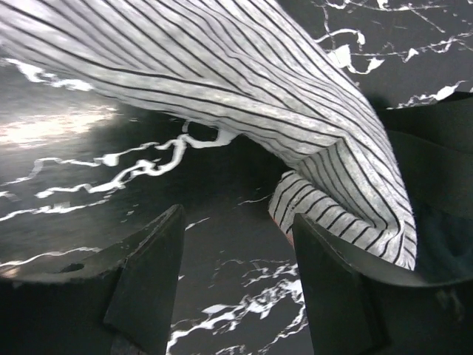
Along the gripper's pointing direction, would the cloth located at x=232, y=66 lie beyond a 4 inches advance? Return a boolean.
=> false
Verify: TCP axis passes within 1.2 inches of the cloth located at x=232, y=66. Return a boolean.
=> false
